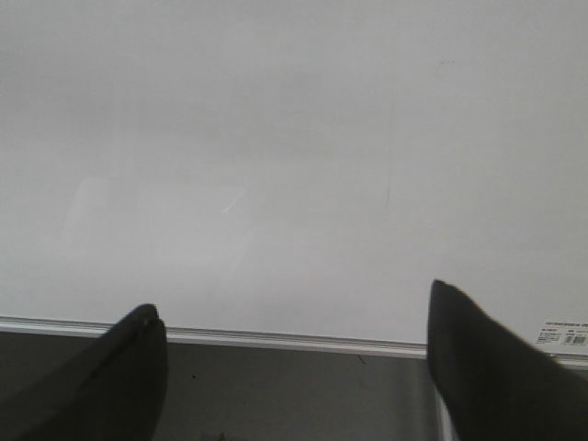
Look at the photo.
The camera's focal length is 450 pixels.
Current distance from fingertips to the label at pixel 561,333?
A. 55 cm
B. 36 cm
B
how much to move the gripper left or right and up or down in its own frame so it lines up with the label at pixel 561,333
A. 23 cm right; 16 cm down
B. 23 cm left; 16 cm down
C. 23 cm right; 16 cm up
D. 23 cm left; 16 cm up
A
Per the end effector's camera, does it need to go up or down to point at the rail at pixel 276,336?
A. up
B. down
B
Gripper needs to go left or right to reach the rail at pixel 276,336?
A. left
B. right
A
